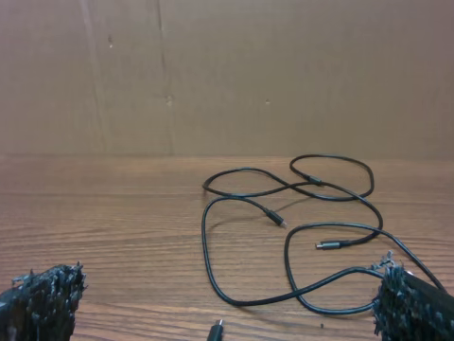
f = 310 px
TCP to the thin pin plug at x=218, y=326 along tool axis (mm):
120
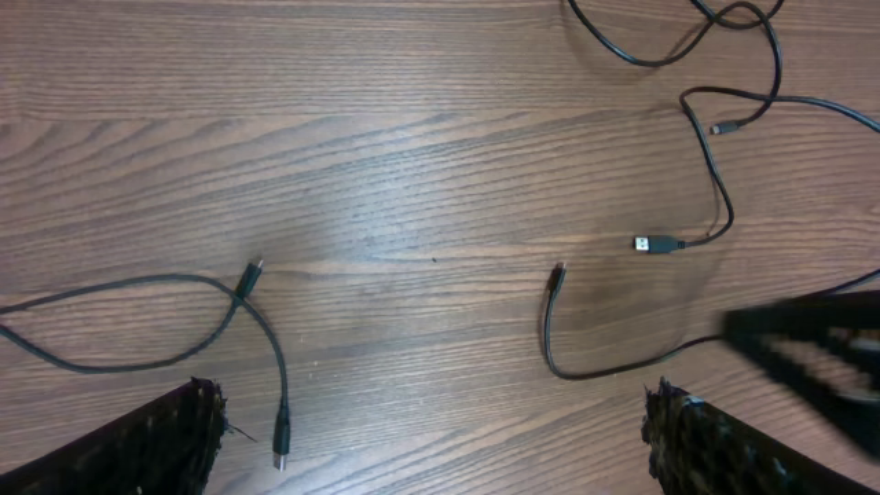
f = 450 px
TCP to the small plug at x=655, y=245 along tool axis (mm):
336
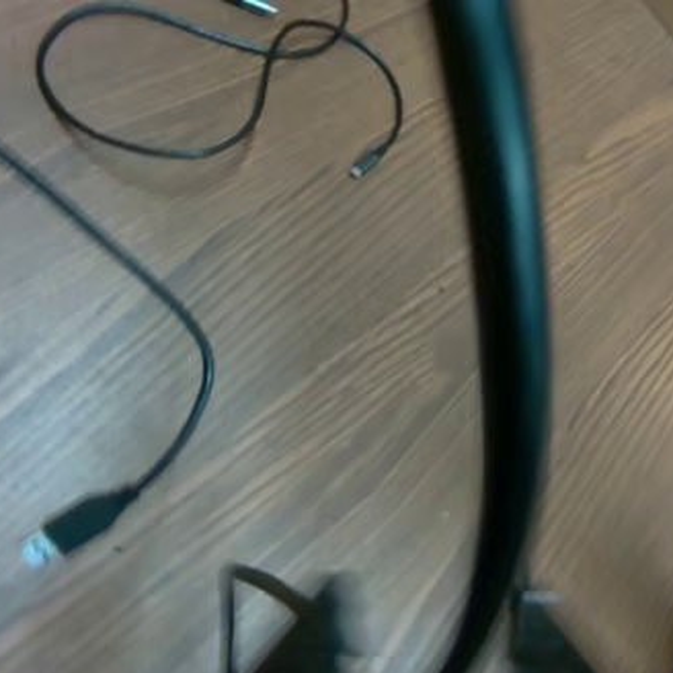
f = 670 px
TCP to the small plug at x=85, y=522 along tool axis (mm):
236
